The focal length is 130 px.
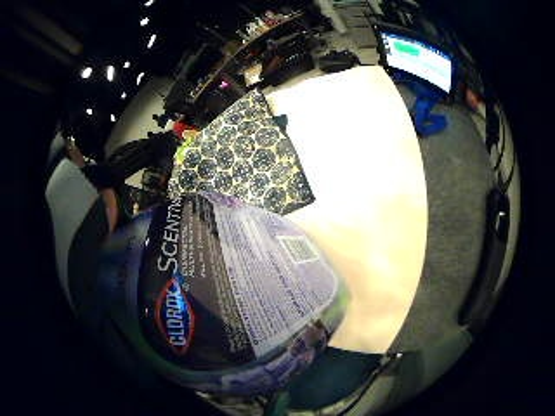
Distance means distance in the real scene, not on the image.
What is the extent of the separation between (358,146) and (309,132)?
80 millimetres

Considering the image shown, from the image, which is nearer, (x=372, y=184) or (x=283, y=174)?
(x=372, y=184)

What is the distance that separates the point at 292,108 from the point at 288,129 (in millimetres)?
56

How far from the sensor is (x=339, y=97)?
0.525 feet

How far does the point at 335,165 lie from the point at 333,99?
122 millimetres

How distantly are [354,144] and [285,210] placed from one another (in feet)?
0.39

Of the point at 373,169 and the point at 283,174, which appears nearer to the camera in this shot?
the point at 373,169

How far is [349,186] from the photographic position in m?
0.13

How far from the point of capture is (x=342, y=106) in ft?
0.51

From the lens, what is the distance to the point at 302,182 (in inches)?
6.39

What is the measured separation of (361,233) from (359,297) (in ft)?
0.22

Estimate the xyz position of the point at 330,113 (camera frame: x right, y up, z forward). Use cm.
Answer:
(7.3, 13.1, 16.6)

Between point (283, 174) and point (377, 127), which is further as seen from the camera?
point (283, 174)

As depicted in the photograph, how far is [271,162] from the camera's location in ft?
0.66

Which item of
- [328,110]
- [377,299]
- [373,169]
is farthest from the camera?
[328,110]

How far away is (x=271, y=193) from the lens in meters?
0.19

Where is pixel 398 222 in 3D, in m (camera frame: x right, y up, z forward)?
(0.108, -0.021, 0.095)

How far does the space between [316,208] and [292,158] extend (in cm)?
8.2

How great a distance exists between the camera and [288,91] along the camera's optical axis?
248 mm

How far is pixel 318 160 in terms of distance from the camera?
16.6cm

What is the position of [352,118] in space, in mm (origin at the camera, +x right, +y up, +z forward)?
(95, 109, 142)

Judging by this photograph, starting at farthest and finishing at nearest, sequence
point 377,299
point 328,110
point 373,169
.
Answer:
point 328,110
point 373,169
point 377,299

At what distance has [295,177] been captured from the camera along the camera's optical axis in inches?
6.70
